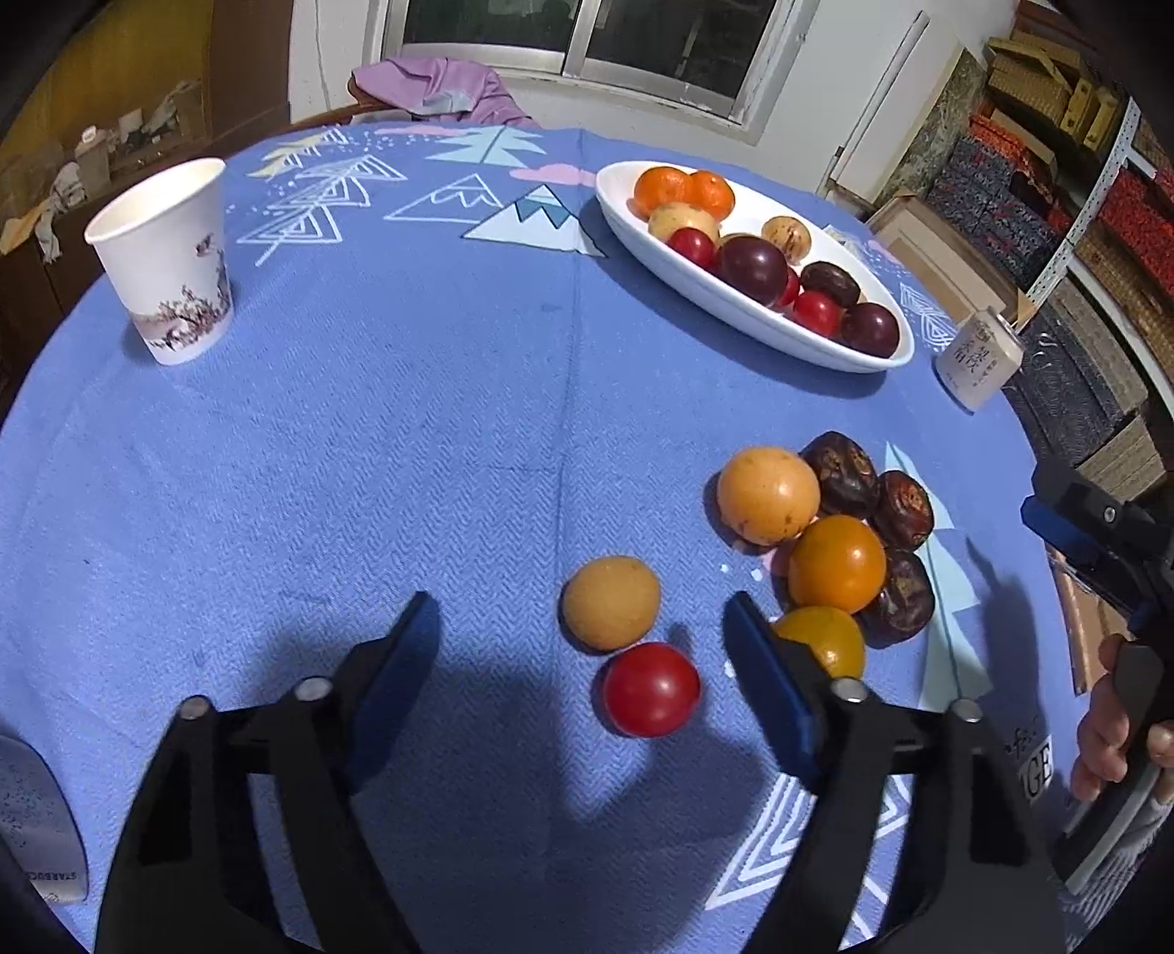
Measured across, the tan fruit comes to 3.0 cm.
The estimated distance from the white oval plate near (734, 298) to the tan fruit near (610, 604) is 15.8 cm.
Of the two, the red tomato and the white oval plate, the one nearest the camera is the red tomato.
The camera sees the tan fruit at a depth of 12.0 cm.
